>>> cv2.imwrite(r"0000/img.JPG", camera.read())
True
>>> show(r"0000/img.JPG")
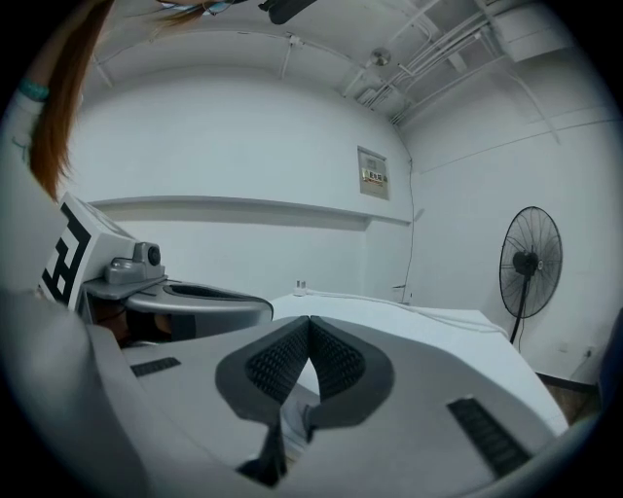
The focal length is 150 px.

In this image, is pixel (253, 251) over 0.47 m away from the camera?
yes

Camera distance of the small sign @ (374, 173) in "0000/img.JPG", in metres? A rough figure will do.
1.4

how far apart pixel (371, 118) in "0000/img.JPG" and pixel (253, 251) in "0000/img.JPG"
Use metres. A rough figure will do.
2.1

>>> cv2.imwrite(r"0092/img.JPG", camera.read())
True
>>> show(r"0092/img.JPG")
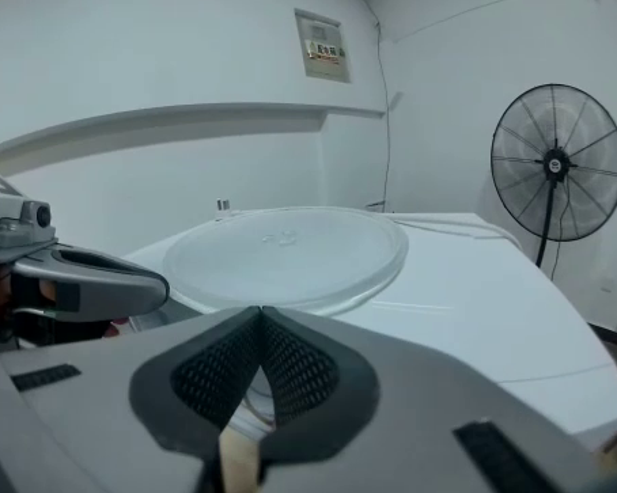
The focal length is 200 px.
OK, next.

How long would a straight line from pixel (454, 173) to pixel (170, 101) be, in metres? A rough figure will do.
1.8

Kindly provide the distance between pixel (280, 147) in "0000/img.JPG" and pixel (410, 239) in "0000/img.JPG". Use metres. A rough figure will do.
1.7

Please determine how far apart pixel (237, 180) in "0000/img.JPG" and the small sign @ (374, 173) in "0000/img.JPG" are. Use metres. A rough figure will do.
1.3

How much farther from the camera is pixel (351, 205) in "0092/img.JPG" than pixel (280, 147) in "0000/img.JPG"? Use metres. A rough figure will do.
0.6

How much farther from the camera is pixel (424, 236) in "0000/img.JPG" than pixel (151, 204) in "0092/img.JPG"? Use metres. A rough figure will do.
0.6

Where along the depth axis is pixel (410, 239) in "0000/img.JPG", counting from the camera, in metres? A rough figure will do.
1.6

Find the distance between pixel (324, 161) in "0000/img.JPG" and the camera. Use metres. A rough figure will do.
1.2

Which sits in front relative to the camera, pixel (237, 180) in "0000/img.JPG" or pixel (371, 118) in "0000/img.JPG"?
pixel (237, 180) in "0000/img.JPG"

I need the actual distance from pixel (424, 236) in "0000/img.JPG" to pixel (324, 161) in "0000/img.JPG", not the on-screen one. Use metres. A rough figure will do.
1.4

